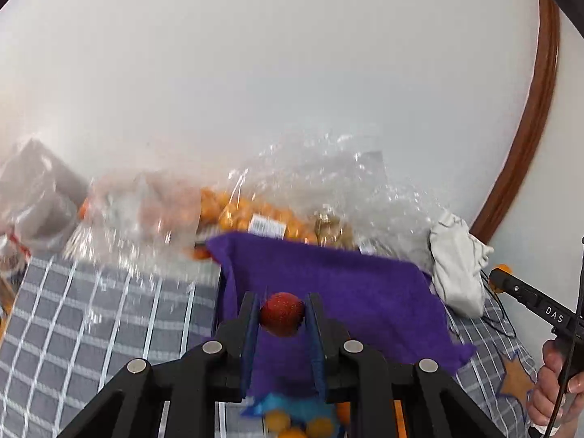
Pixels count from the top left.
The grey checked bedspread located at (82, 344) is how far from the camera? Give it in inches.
~7.4 in
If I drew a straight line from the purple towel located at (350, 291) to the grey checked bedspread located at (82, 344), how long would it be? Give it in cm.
~36.7 cm
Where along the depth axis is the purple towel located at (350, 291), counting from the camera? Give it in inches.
~14.3 in
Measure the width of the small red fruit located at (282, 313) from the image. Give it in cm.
~2.0 cm
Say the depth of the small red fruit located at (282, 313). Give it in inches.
~4.4 in
